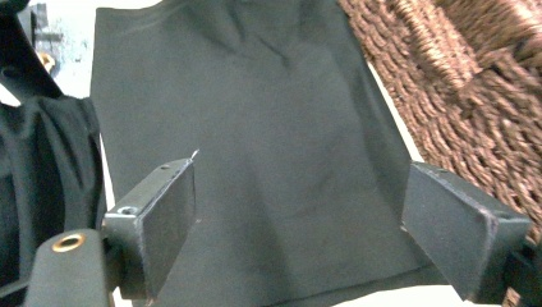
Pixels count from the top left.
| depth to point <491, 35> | 13.3 cm |
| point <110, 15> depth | 25.4 cm |
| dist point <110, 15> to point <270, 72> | 16.6 cm |
